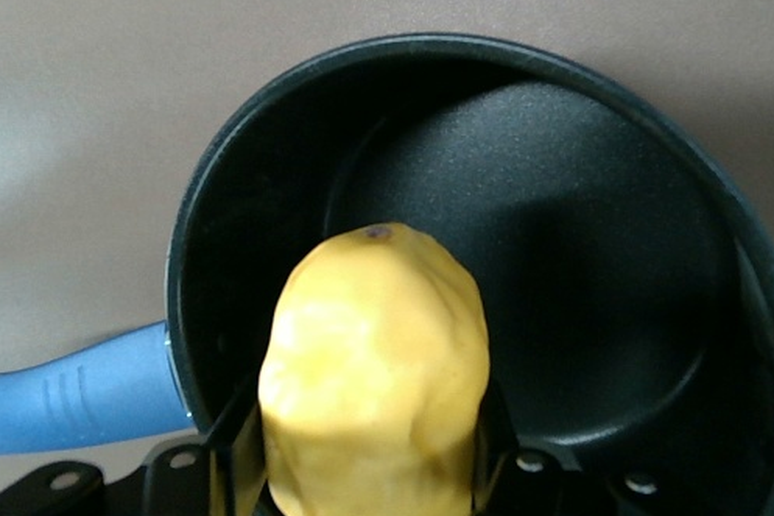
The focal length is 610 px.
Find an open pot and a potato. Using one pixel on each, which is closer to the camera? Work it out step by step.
Open pot: at (536, 262), depth ≈ 21.0 cm
Potato: at (372, 396), depth ≈ 12.0 cm
Depths: 12.0 < 21.0
Answer: potato
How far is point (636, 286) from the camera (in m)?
0.199
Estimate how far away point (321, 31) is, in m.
0.246
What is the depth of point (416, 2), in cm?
22.9
